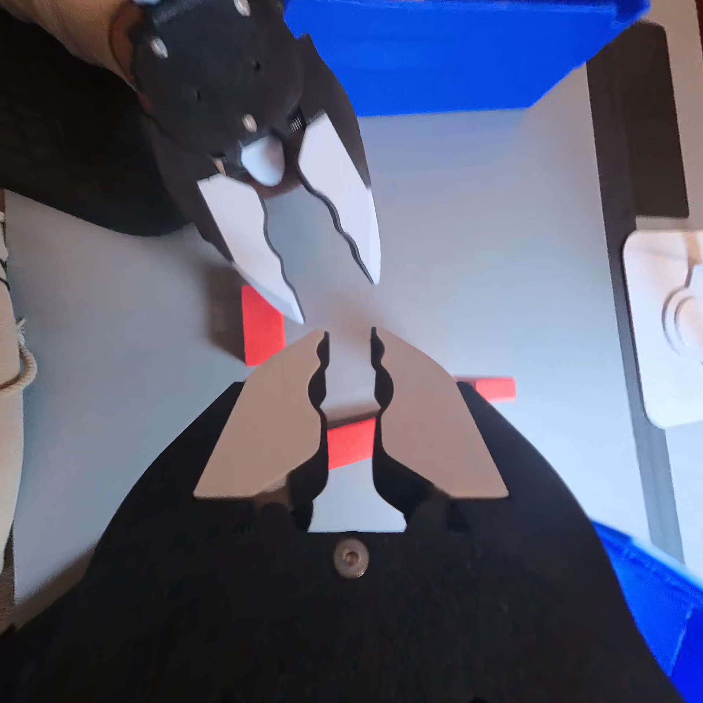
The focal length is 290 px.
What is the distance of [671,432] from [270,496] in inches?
18.75

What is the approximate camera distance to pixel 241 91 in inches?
5.42

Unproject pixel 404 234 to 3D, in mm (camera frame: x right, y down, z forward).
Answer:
(51, -112, 283)

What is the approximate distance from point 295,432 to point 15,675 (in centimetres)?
28.7

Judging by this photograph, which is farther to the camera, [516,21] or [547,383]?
[547,383]

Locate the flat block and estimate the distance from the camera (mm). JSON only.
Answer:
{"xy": [350, 441], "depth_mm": 244}

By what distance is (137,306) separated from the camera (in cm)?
23.1

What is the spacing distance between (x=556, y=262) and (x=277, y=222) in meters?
0.293

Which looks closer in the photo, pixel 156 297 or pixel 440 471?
pixel 440 471

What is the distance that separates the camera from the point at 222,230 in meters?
0.159

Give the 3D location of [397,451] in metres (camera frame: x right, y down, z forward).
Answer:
(0.011, 0.024, 0.072)

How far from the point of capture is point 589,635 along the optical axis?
4.1 centimetres

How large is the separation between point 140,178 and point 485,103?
326mm

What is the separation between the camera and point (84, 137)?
0.697 feet

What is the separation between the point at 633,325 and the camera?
1.089ft

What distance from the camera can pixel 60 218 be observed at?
0.731ft

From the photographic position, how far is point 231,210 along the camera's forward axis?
15.7 centimetres

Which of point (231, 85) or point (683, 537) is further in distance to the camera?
point (683, 537)
